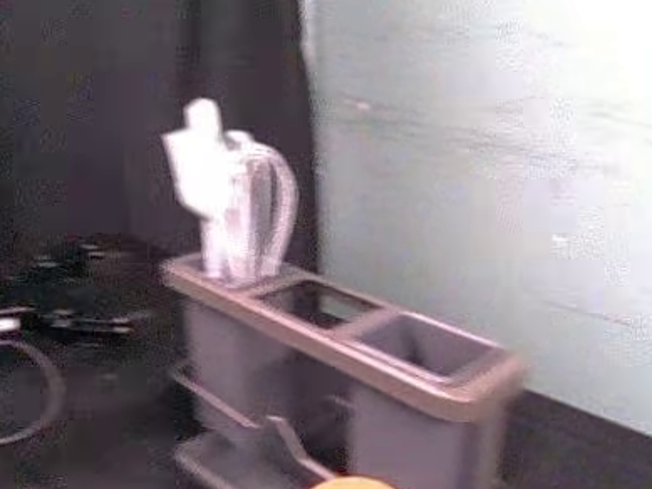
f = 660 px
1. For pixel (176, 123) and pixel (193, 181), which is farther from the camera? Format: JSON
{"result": "pixel (176, 123)"}
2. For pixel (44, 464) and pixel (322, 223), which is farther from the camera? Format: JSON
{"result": "pixel (322, 223)"}
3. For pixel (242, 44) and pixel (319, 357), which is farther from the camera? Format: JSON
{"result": "pixel (242, 44)"}
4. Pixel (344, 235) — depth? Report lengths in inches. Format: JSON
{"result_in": 43}
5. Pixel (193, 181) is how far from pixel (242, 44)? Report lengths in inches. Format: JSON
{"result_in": 25}
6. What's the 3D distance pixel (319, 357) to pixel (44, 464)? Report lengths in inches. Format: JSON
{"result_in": 11}
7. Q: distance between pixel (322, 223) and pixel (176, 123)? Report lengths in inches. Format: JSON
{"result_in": 11}
